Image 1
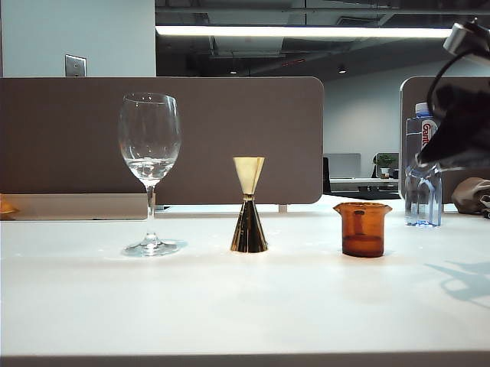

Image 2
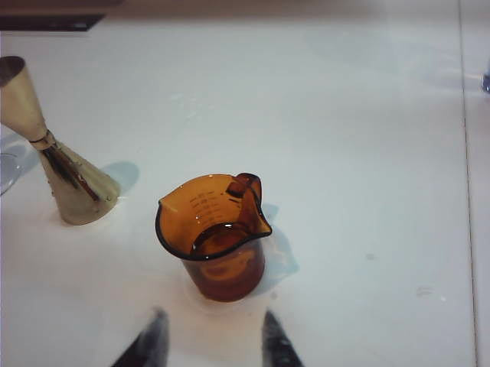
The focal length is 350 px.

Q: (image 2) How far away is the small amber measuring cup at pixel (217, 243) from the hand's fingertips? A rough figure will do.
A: Approx. 5 inches
